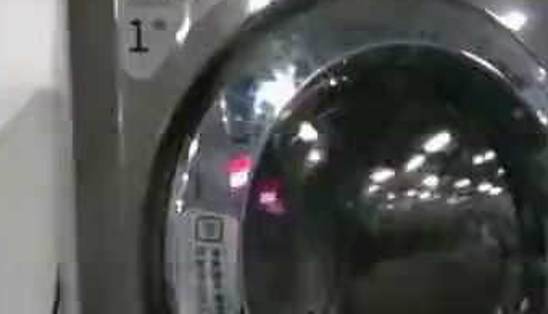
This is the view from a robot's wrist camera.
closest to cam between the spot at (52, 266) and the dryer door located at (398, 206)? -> dryer door located at (398, 206)
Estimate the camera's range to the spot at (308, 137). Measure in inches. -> 23.2
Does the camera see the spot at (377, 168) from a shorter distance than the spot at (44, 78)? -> yes
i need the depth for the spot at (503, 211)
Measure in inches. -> 26.7
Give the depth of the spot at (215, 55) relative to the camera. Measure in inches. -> 21.3
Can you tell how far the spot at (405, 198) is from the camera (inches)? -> 25.1
